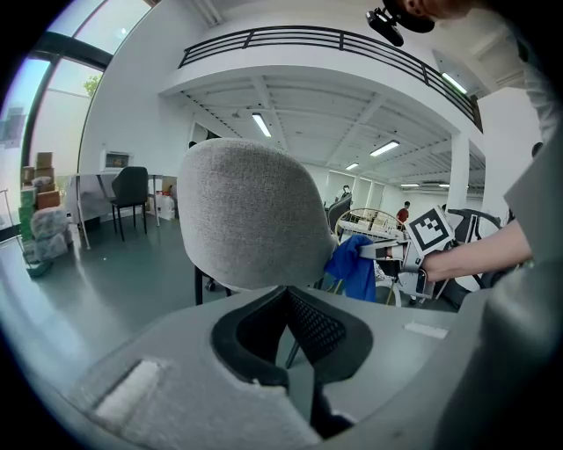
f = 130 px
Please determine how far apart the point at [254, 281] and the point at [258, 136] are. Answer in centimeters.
537.9 cm
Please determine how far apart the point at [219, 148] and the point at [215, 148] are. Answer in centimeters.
0.6 cm
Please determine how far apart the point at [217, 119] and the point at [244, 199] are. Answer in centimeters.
465.0 cm
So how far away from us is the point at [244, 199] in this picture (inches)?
7.1 in
